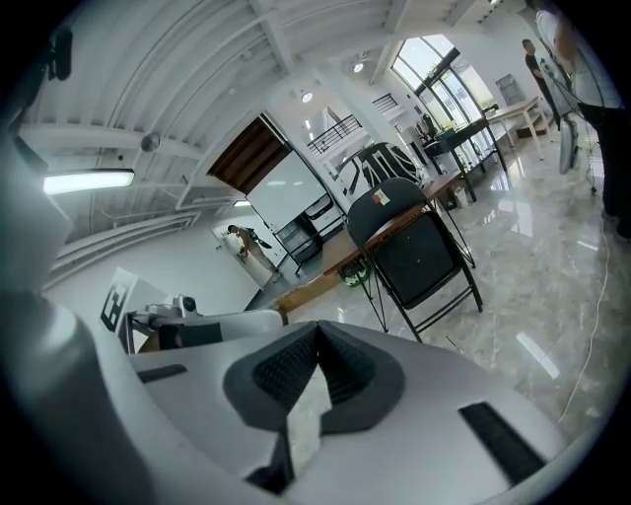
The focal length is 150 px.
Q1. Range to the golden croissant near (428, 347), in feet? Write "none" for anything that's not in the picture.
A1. none

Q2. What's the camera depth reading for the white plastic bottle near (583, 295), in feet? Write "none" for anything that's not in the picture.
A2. none

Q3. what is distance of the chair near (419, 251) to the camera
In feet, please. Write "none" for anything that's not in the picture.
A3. Roughly 2.3 ft.

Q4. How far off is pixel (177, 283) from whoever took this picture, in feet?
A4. Somewhere near 6.9 ft.

